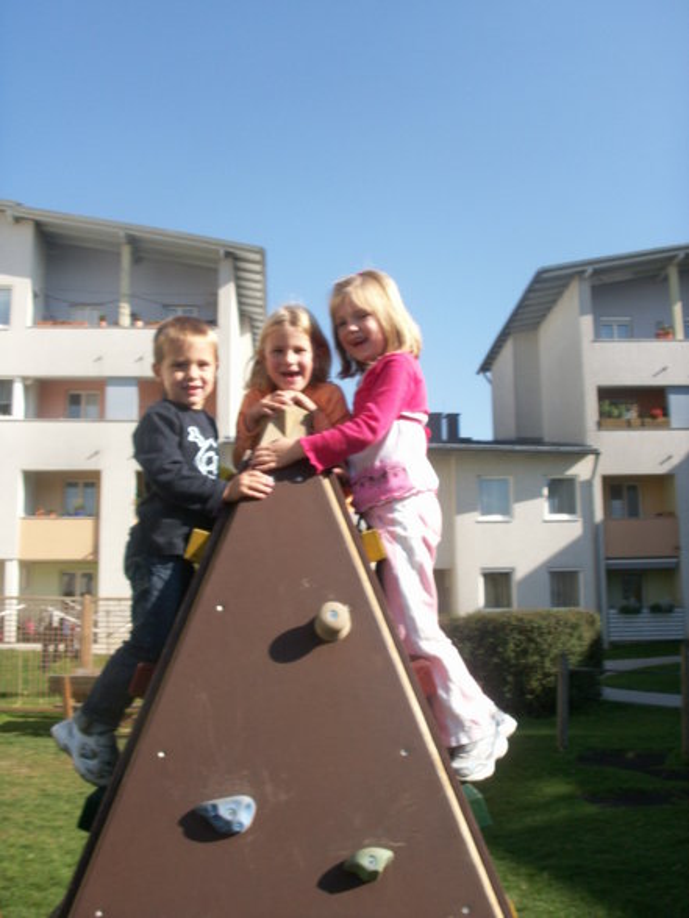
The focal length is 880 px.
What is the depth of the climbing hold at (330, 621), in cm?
191.3
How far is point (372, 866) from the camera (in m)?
1.750
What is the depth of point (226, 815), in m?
1.775
